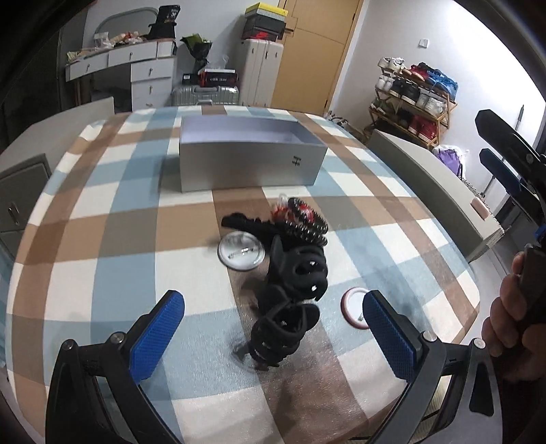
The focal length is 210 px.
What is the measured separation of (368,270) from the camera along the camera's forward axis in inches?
8.08

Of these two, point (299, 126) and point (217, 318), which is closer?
point (217, 318)

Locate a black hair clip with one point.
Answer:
[285, 328]

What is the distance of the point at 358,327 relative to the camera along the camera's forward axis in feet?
0.52

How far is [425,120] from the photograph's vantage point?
992 mm

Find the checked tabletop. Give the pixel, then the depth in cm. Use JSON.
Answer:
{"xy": [102, 219], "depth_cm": 17.4}

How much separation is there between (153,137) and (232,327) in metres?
0.35

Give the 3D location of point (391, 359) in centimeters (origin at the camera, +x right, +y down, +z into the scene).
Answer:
(5.1, 5.4, 6.8)

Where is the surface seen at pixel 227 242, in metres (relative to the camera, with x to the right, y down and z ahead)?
(-0.043, 0.008, 0.191)

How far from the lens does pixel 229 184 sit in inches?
9.50

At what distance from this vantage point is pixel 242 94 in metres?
1.36

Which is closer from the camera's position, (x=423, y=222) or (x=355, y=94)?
(x=423, y=222)

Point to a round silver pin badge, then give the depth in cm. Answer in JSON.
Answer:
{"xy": [241, 253], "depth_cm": 18.6}

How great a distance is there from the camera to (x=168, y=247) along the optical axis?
0.17 meters

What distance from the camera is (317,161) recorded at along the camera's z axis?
0.26m

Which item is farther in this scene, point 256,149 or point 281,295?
point 256,149

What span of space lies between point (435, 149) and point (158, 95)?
2.03 m

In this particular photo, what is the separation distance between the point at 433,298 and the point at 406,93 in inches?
59.48

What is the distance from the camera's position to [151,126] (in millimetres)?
345

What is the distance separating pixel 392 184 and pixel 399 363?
39.7cm

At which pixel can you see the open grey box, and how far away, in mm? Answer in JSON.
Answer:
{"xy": [248, 167], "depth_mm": 231}

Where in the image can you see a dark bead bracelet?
(307,222)
